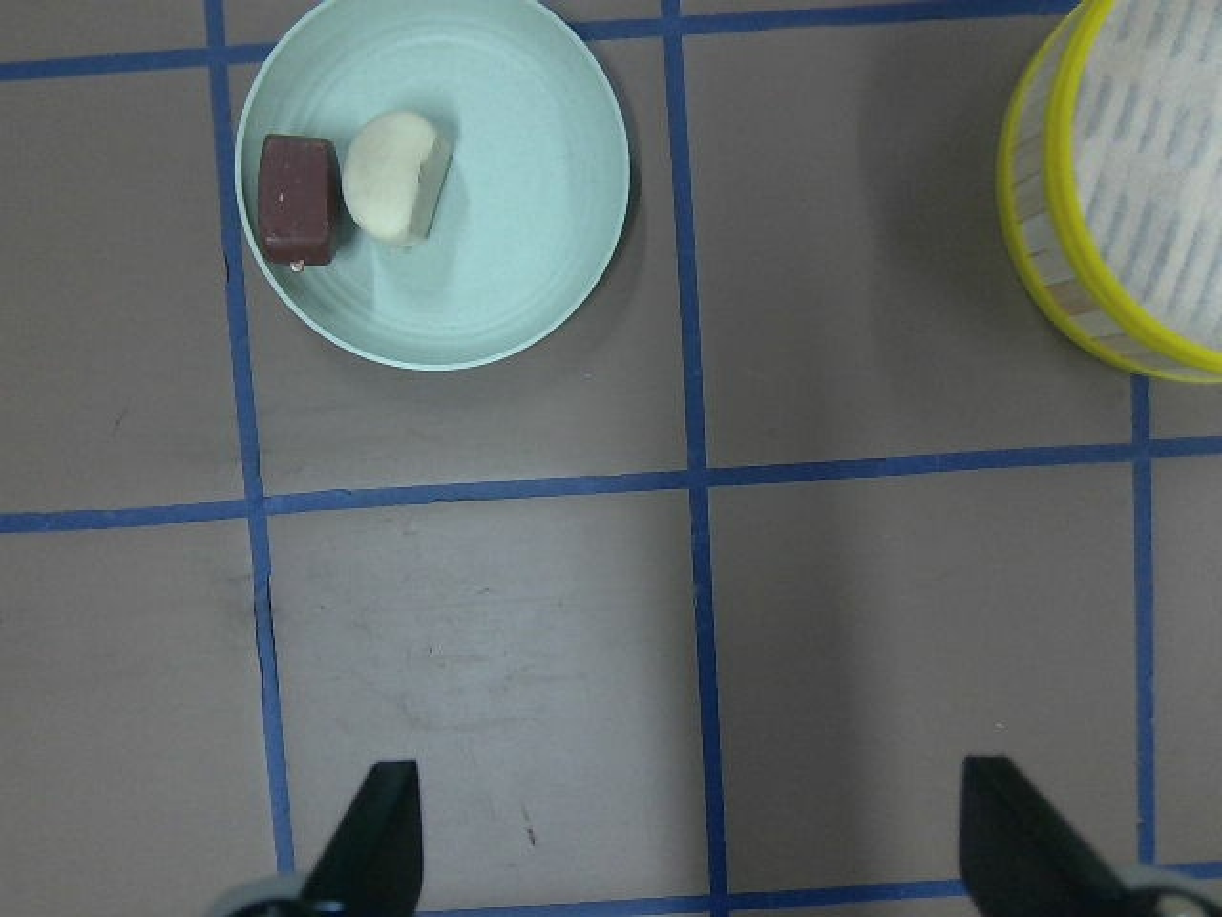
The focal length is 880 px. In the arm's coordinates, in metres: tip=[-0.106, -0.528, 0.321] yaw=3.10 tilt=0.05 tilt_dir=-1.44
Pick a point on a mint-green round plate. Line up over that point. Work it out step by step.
Mint-green round plate: pixel (531, 205)
Where the gripper would land: (645, 536)
Offset right in the image ≈ -0.058 m
Offset up in the image ≈ 0.178 m
Image right, in the arm's axes = (cos(yaw), sin(yaw)) = (cos(3.10), sin(3.10)) = (-0.999, 0.042)
Image up, in the arm's axes = (-sin(yaw), cos(yaw)) = (-0.042, -0.999)
Move = offset right × image right + offset up × image up = -0.058 × (-0.999, 0.042) + 0.178 × (-0.042, -0.999) = (0.050, -0.180) m
Goal = tip + move = (-0.106, -0.528) + (0.050, -0.180) = (-0.056, -0.708) m
Length of the move = √(0.050² + (-0.180)²) = 0.187 m
Already lined up (within 0.02 m)? 0.187 ≥ 0.02, so no
